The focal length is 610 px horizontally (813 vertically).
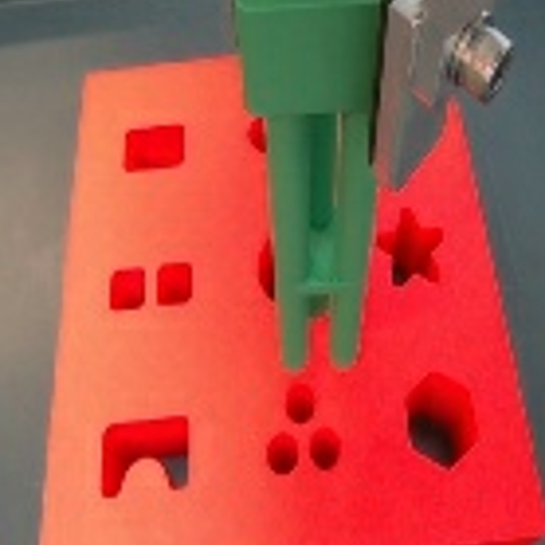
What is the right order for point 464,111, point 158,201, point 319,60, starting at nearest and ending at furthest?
1. point 319,60
2. point 158,201
3. point 464,111

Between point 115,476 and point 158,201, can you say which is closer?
point 115,476

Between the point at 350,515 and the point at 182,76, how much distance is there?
0.717 ft

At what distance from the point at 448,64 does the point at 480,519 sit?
0.697 ft

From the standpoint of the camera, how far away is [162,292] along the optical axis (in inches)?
13.20

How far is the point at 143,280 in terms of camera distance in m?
0.338

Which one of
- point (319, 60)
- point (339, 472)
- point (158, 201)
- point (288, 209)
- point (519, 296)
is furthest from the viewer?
point (519, 296)

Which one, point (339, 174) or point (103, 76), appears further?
point (103, 76)

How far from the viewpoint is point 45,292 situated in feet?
1.256

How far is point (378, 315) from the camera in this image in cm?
31.6

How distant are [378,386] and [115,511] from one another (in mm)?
130

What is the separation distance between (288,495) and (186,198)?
13.5 centimetres

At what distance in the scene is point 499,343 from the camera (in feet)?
1.009

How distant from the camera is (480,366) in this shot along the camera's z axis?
0.996 feet

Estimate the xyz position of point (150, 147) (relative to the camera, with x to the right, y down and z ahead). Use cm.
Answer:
(-7.4, -5.8, 37.5)

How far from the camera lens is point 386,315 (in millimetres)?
315

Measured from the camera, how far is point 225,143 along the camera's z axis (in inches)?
14.10

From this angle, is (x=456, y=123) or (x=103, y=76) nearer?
(x=456, y=123)

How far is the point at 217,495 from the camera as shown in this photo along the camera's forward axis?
11.34 inches

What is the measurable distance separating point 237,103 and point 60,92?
15.1 cm

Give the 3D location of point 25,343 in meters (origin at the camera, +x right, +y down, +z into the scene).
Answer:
(-0.146, 0.031, 0.371)

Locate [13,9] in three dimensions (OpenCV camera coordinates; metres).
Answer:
(-0.202, -0.154, 0.472)
